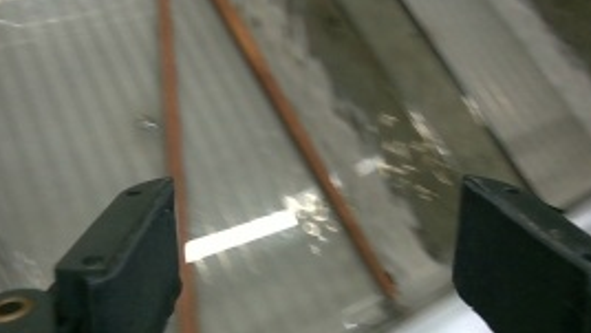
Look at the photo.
- Give me the range from the camera to the point at <543, 120>. Round it.
- ~30 centimeters
- hey which is further back, the point at <536, 137> or the point at <192, 76>
- the point at <536, 137>
- What's the distance to the point at <369, 175> from the camera position? Round it.
- ~25 centimeters
- Estimate the real-world distance between the point at <270, 294> and the point at <536, 137>. Round it.
- ~19 centimeters
- Nearer to camera: the point at <561, 203>, or the point at <461, 1>?
- the point at <561, 203>
- Determine the distance from the point at <461, 1> to the point at <192, 76>. Round it.
- ~20 centimeters
- Compute the depth of the point at <270, 294> in camera coordinates. Round it.
- ~21 centimeters
